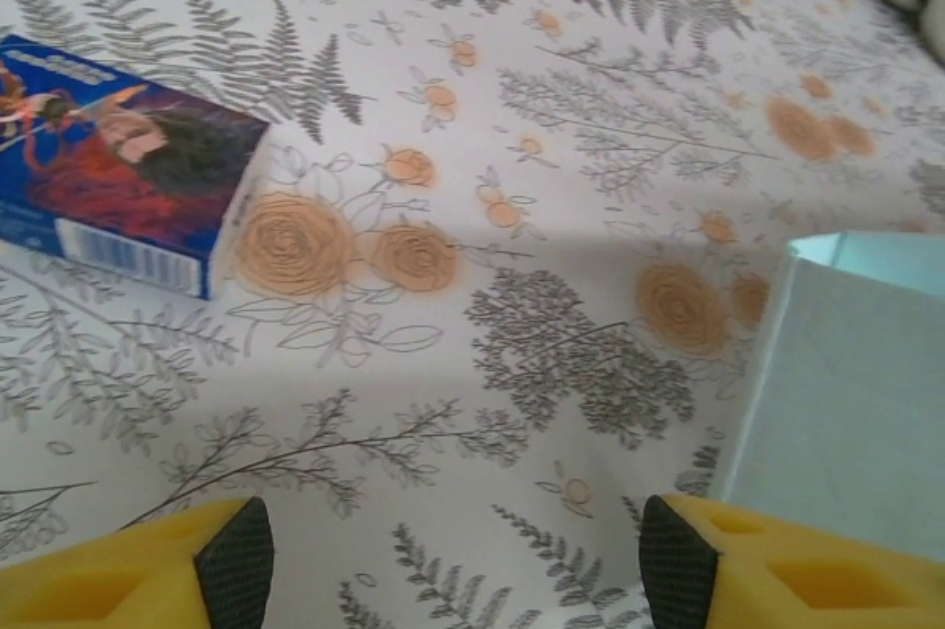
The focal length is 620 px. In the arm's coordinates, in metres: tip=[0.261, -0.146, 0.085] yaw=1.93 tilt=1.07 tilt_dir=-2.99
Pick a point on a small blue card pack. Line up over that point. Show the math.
Small blue card pack: pixel (68, 157)
Going straight down, the gripper lands at: (355, 592)
Gap right in the image ≈ -0.086 m
Gap up in the image ≈ 0.092 m
Image right, in the arm's axes = (cos(yaw), sin(yaw)) = (cos(1.93), sin(1.93)) = (-0.352, 0.936)
Image up, in the arm's axes = (-sin(yaw), cos(yaw)) = (-0.936, -0.352)
Move = gap right × image right + gap up × image up = -0.086 × (-0.352, 0.936) + 0.092 × (-0.936, -0.352) = (-0.056, -0.113) m
Goal = tip + move = (0.261, -0.146) + (-0.056, -0.113) = (0.205, -0.259) m
Length of the move = √((-0.056)² + (-0.113)²) = 0.126 m
Lined up already (within 0.02 m)? 0.126 ≥ 0.02, so no
